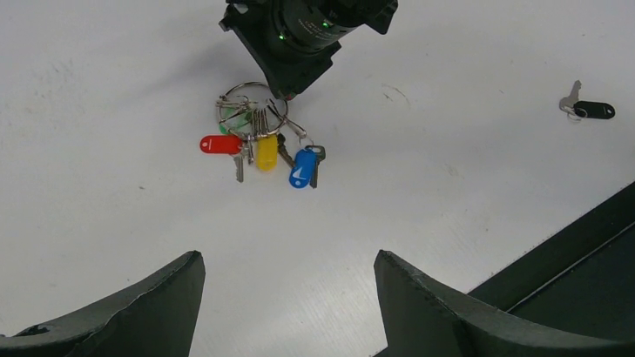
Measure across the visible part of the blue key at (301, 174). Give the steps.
Physical size ≈ 4.6 cm
Endpoints: (298, 188), (308, 149)
Size in the image = √((308 − 298)² + (188 − 149)²) = 40 px
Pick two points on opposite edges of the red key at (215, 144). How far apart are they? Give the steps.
Physical size ≈ 4.7 cm
Endpoints: (200, 144), (241, 144)
Size in the image = 241 − 200 = 41 px
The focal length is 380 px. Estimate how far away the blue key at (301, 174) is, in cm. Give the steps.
Distance from the camera = focal length × physical size / size in the image = 380 × 4.6 / 40 = 43.7 cm
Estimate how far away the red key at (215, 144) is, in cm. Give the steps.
Distance from the camera = focal length × physical size / size in the image = 380 × 4.7 / 41 = 43.6 cm
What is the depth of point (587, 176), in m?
0.421
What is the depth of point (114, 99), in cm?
45.4
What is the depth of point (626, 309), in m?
0.373
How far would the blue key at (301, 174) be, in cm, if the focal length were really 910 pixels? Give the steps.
Distance from the camera = focal length × physical size / size in the image = 910 × 4.6 / 40 = 104.7 cm
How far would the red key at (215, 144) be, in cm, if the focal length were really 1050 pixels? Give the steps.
Distance from the camera = focal length × physical size / size in the image = 1050 × 4.7 / 41 = 120.4 cm
